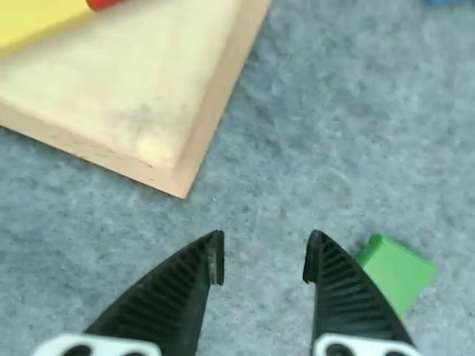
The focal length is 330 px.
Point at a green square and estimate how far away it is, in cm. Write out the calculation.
Location: (399, 272)
Edges: (363, 249), (419, 292)
Size in the image = sqrt((419 - 363)**2 + (292 - 249)**2) = 71 px
Real size ~ 3.4 cm
Distance = focal length * real size / size in the image = 330 * 3.4 / 71 = 15.8 cm
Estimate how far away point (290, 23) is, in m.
0.139
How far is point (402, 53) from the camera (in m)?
0.142
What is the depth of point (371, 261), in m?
0.158
